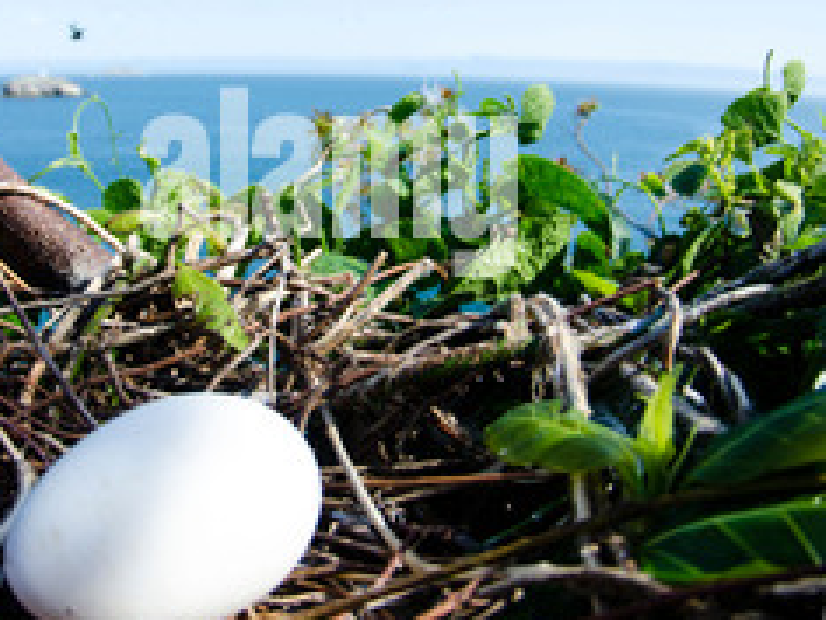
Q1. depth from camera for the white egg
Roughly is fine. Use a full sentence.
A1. From the lens, the white egg is about 25 cm away.

